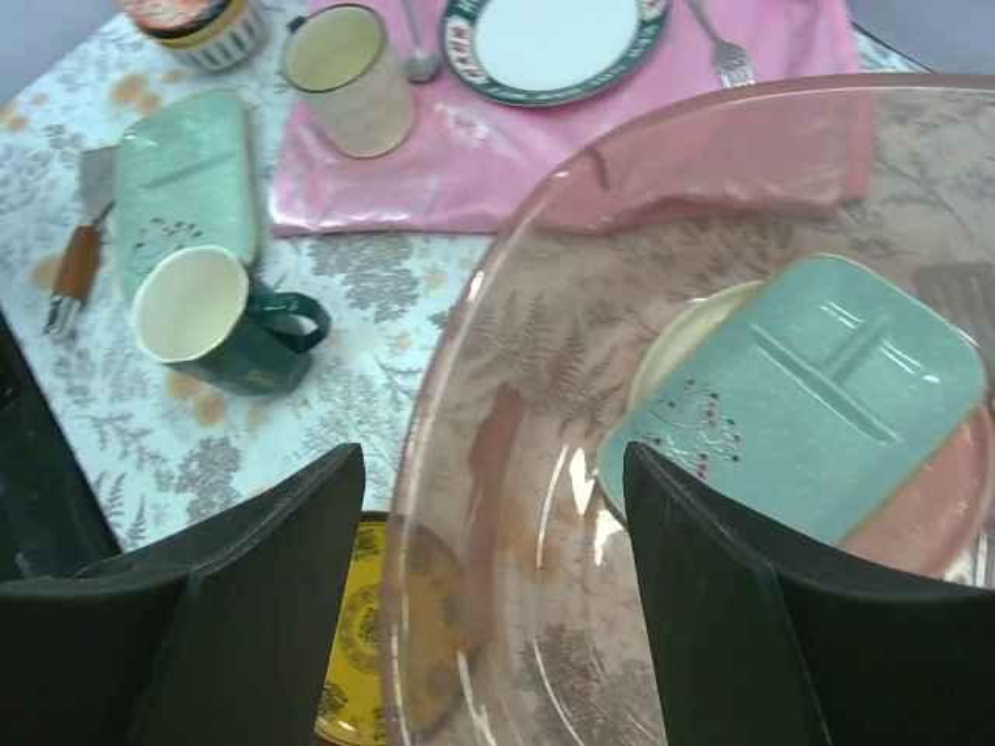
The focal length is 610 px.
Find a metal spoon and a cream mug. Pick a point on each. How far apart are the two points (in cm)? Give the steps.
Metal spoon: pixel (423, 62), depth ~ 54.4 cm
Cream mug: pixel (361, 81), depth ~ 45.9 cm
Gap across the image ~ 6.9 cm
Depth gap = 54.4 - 45.9 = 8.5 cm
Total distance = sqrt(gap across the image**2 + depth gap**2) = sqrt(6.9**2 + 8.5**2) = 10.9 cm
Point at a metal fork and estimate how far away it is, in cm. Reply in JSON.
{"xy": [731, 61], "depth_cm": 48.3}
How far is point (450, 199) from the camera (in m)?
0.483
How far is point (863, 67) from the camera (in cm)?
45.8
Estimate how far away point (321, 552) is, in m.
0.114
